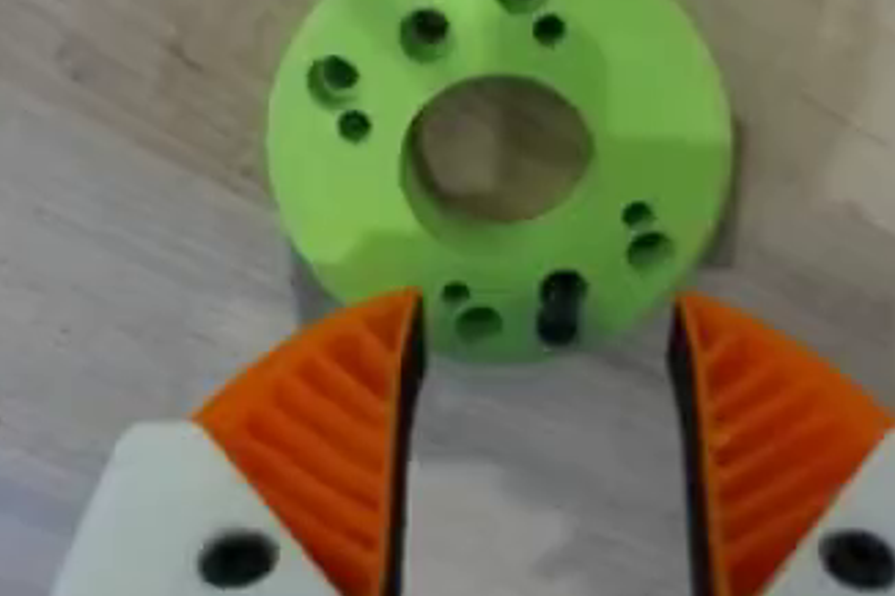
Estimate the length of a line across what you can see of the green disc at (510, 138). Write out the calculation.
Actual size ≈ 9.0 cm
Opposite edges: (299, 28), (708, 242)
Size in the image = sqrt((708 - 299)^2 + (242 - 28)^2) = 462 px
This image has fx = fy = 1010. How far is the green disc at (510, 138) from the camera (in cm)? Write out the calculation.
Depth = focal length * actual size / size in the image = 1010 * 9.0 / 462 = 19.7 cm
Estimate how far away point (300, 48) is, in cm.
18.7
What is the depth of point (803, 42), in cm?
20.6
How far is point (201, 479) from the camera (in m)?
0.13
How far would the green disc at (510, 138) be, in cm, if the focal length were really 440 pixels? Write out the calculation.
Depth = focal length * actual size / size in the image = 440 * 9.0 / 462 = 8.6 cm
